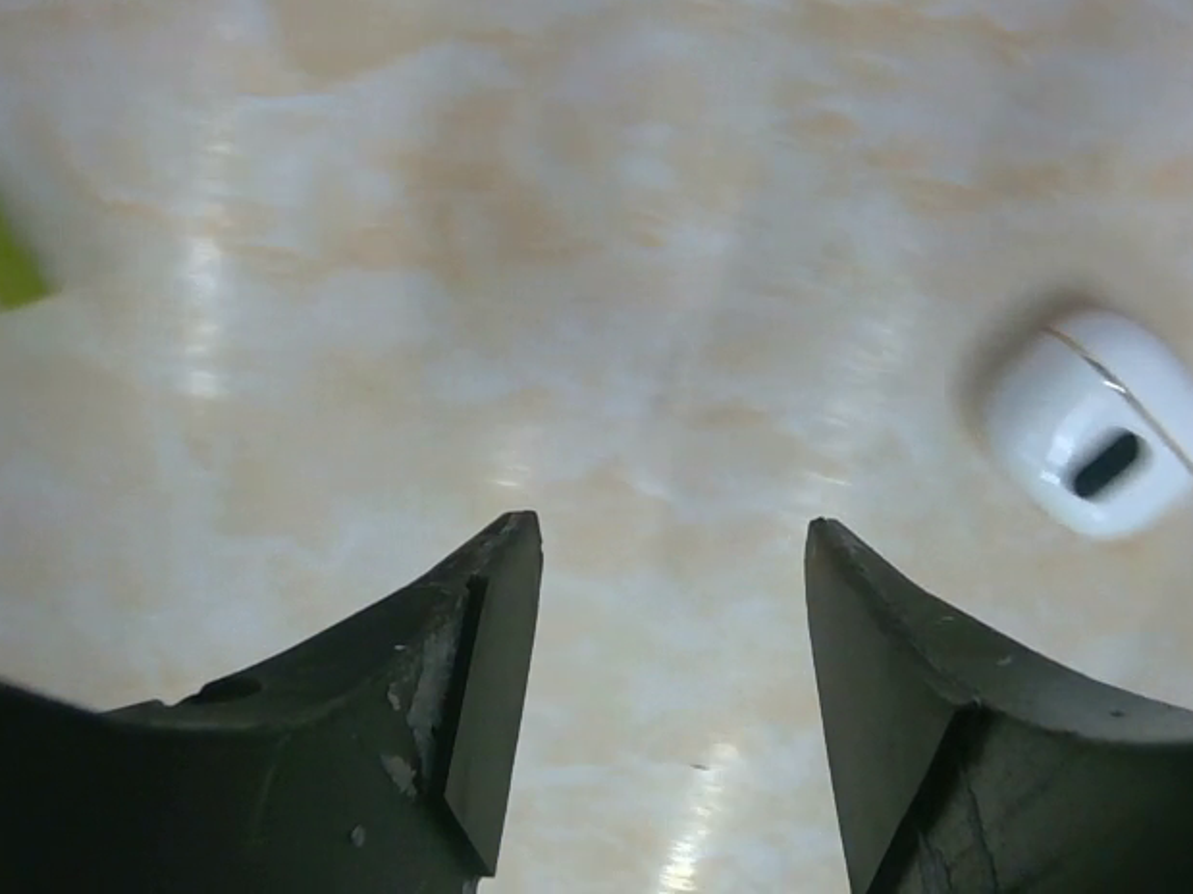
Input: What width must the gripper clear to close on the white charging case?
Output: 5.1 cm
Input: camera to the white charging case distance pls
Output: 18.6 cm
